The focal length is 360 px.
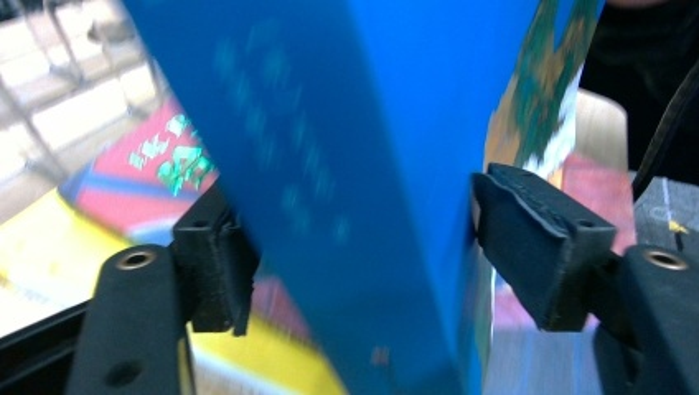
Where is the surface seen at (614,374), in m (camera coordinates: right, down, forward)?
(0.050, 0.033, 0.067)

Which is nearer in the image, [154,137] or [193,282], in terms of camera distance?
[193,282]

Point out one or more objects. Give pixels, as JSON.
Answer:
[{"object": "blue book", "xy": [355, 206]}]

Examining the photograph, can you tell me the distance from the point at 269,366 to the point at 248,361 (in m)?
0.011

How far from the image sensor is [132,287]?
6.3 centimetres

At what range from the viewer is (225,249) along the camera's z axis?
7.4 centimetres

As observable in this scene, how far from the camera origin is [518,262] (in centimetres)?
8.5

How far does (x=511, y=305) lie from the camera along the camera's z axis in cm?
21.6

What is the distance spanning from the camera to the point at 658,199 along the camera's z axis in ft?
4.029

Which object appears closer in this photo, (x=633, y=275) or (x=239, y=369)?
(x=633, y=275)

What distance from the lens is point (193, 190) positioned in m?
0.159

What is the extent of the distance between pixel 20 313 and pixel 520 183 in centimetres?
23.7

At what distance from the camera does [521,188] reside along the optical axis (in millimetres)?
87

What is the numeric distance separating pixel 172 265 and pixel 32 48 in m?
0.402

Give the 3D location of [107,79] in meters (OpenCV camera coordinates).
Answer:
(-0.215, -0.106, 0.318)

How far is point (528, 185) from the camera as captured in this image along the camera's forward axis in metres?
0.089

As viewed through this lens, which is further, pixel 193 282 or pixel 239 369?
pixel 239 369

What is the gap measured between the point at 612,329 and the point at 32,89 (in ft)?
1.324
